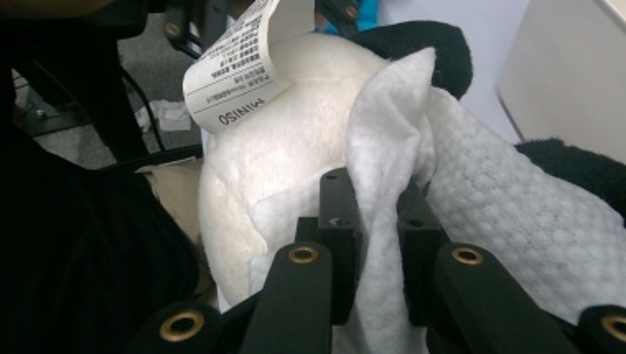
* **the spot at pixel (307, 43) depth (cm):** 15.6
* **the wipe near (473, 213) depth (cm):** 9.9
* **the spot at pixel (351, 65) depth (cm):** 15.4
